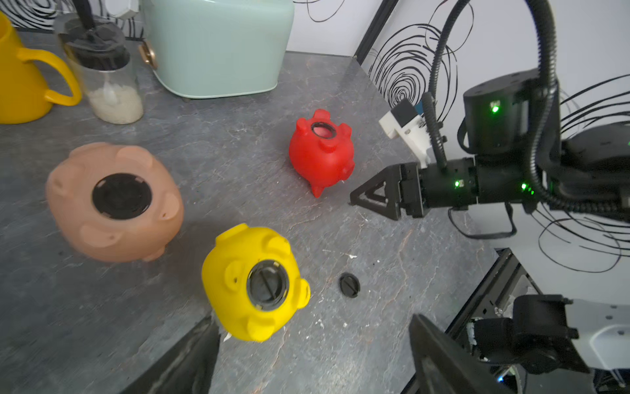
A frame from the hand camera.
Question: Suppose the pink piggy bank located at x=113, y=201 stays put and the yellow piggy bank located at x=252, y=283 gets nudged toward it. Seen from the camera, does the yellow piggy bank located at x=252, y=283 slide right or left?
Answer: Left

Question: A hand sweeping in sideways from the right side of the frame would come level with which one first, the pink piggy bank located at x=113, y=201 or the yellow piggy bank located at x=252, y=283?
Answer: The yellow piggy bank

